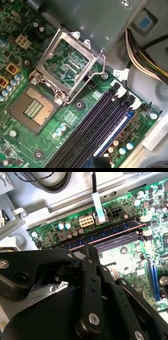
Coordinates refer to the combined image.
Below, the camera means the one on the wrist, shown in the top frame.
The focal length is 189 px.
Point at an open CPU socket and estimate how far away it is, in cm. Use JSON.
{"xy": [36, 109], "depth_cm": 21.4}
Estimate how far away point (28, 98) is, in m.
0.211
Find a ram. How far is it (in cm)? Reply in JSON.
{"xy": [112, 133], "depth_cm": 19.4}
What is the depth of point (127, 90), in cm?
20.8
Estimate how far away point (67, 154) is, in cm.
21.5
